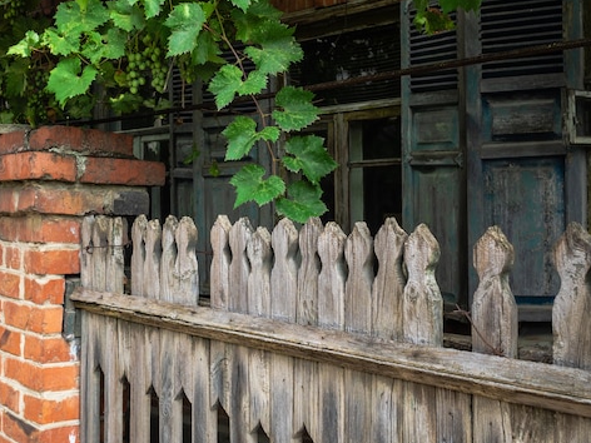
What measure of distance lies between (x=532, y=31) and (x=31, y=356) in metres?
3.03

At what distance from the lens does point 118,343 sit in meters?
2.43

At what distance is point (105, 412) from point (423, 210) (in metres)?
2.36

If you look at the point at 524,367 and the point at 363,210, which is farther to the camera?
the point at 363,210

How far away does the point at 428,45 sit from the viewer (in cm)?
425

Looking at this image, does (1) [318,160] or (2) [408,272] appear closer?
(2) [408,272]

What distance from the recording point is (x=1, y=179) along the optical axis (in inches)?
105

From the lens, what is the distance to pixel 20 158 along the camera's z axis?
2541mm

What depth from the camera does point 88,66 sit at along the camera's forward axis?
228 cm

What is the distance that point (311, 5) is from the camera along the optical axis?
4.78 metres

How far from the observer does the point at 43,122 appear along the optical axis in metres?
2.89

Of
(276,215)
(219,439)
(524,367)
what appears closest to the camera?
(524,367)

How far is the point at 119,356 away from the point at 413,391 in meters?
1.18

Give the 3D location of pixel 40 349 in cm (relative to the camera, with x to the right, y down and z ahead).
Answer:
(-90, 45, 251)

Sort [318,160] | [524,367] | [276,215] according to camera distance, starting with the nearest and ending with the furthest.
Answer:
[524,367] < [318,160] < [276,215]

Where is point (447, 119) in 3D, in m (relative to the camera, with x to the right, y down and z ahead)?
(0.88, -0.59, 4.19)

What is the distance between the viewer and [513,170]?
3.93 metres

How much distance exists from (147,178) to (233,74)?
0.86m

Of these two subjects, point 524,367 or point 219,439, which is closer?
point 524,367

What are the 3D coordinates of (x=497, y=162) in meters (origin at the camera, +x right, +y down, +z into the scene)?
(1.10, -0.32, 3.96)

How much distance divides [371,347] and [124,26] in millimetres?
1247

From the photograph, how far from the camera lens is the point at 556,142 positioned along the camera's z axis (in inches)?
150

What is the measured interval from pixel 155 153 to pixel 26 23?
2748 millimetres
